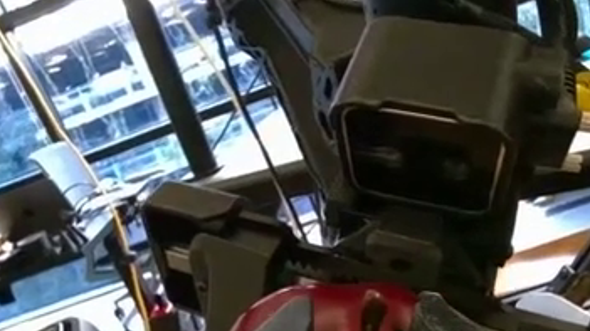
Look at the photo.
How far apart, point to point, are pixel (x=232, y=316) and pixel (x=61, y=5), in cm?
Answer:
317
How far apart, point to point, are pixel (x=170, y=197) and pixel (x=550, y=141), in cm?
Answer:
12
How far apart, point to point, are pixel (x=483, y=254) and pixel (x=42, y=73), in cm?
Answer:
326
Which is nearer to us in this shot, pixel (x=32, y=187) or pixel (x=232, y=316)?
Answer:
pixel (x=232, y=316)
Out of pixel (x=42, y=73) and pixel (x=550, y=141), which one is the farther away?
Answer:
pixel (x=42, y=73)
